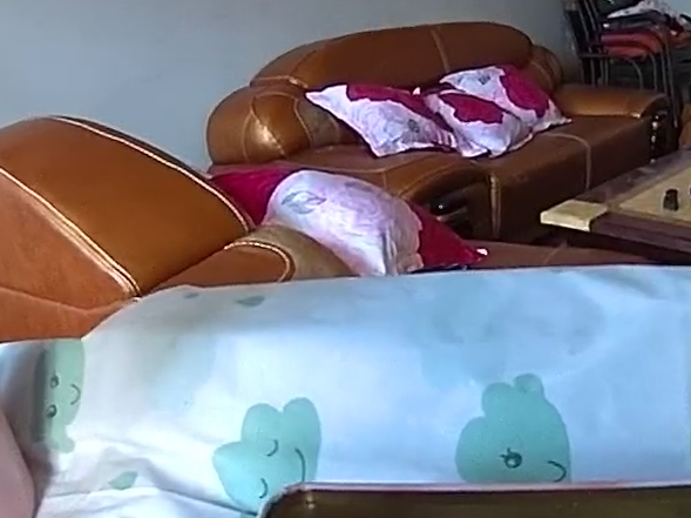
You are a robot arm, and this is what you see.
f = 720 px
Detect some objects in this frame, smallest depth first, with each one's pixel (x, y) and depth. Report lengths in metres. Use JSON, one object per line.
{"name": "pink floral pillow", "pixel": [372, 230], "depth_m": 1.288}
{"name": "pink floral pillow", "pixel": [388, 121], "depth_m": 2.299}
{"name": "pink floral pillow", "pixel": [479, 126], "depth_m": 2.549}
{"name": "brown leather sofa", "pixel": [609, 133], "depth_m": 2.827}

